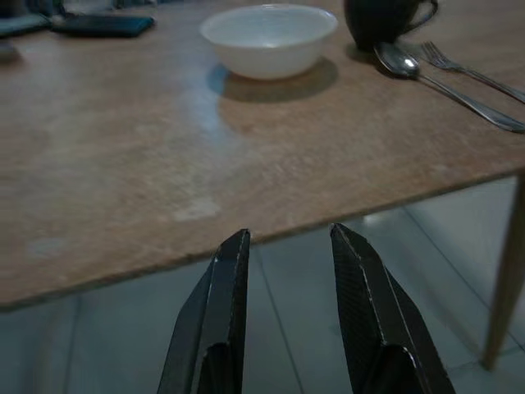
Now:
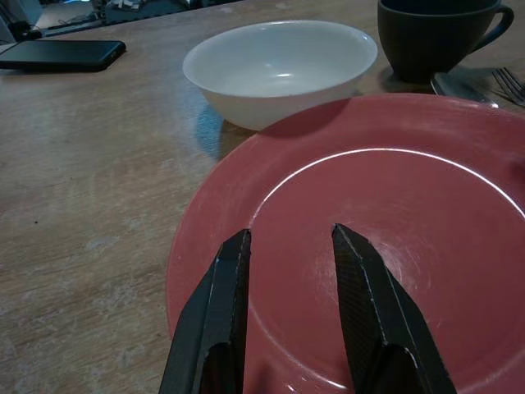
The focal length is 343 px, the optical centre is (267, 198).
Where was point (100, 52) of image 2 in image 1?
[135, 23]
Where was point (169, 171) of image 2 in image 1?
[189, 93]
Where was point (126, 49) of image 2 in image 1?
[154, 22]
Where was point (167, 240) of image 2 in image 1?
[188, 124]
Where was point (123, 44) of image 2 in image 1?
[151, 18]
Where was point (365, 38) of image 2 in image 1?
[328, 13]
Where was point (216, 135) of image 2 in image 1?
[222, 76]
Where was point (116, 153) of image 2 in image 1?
[152, 85]
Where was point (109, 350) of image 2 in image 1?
[156, 166]
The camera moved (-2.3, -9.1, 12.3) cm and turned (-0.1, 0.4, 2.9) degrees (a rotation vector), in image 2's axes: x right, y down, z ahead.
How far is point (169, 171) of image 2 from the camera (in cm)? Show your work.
Same point in image 1: (189, 93)
Lens distortion: small
With the camera's turn undone = (189, 93) rotated by (0.1, -0.4, -2.9) degrees = (181, 96)
Disparity in y = 96 - 171 = -75 px
Pixels from centre = 96 - 198 = -102 px
Depth = (focal length * move down - pixels from centre * move ahead) / disparity = (343 * (-9.1) - (-102) * 12.3) / (-75) = (-3121.3 - (-1254.6)) / (-75) = -1866.7 / (-75) = 24.9 cm
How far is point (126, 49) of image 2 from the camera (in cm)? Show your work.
Same point in image 1: (154, 22)
Lens distortion: small
With the camera's turn undone = (154, 22) rotated by (0.1, -0.4, -2.9) degrees = (142, 27)
Disparity in y = 27 - 49 = -22 px
Pixels from centre = 27 - 198 = -171 px
Depth = (focal length * move down - pixels from centre * move ahead) / disparity = (343 * (-9.1) - (-171) * 12.3) / (-22) = (-3121.3 - (-2103.3)) / (-22) = -1018 / (-22) = 46.3 cm
